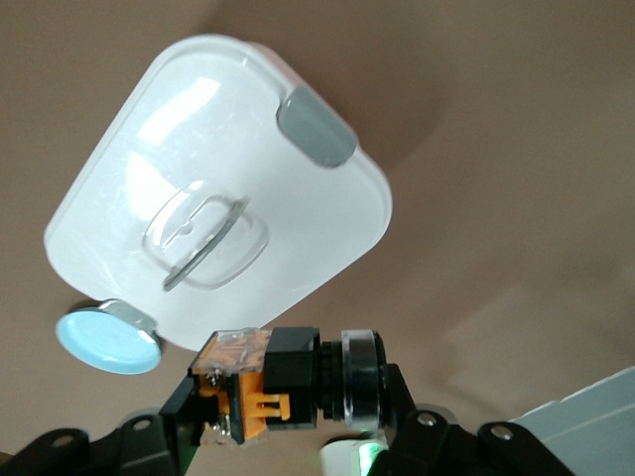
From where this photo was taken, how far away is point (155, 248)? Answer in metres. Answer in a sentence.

Its depth is about 0.38 m.

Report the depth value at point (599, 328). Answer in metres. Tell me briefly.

Depth: 0.63 m.

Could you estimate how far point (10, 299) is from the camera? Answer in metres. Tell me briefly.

Roughly 0.68 m.

